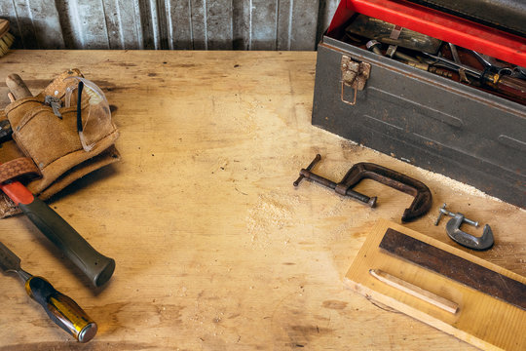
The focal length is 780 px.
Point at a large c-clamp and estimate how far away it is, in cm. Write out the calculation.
Position in the image: (380, 177)
Endpoints: (301, 170), (432, 199)
Size in the image = sqrt((432 - 301)^2 + (199 - 170)^2) = 134 px
Physical size ≈ 22.1 cm
Depth = focal length * physical size / size in the image = 780 * 22.1 / 134 = 128.6 cm
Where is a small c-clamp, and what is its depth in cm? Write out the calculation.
Position in the image: (463, 235)
Endpoints: (438, 214), (491, 246)
Size in the image = sqrt((491 - 438)^2 + (246 - 214)^2) = 62 px
Physical size ≈ 9.5 cm
Depth = focal length * physical size / size in the image = 780 * 9.5 / 62 = 119.5 cm
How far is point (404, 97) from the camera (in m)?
1.276
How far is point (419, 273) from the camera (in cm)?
114.1
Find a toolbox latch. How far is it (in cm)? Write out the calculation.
Position in the image: (354, 76)
Endpoints: (350, 104), (356, 61)
Size in the image = sqrt((356 - 350)^2 + (104 - 61)^2) = 43 px
Physical size ≈ 7.2 cm
Depth = focal length * physical size / size in the image = 780 * 7.2 / 43 = 130.6 cm
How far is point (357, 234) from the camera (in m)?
1.220
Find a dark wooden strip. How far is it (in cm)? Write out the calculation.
Position in the image: (454, 267)
Endpoints: (384, 236), (524, 298)
Size in the image = sqrt((524 - 384)^2 + (298 - 236)^2) = 153 px
Physical size ≈ 22.6 cm
Depth = focal length * physical size / size in the image = 780 * 22.6 / 153 = 115.2 cm
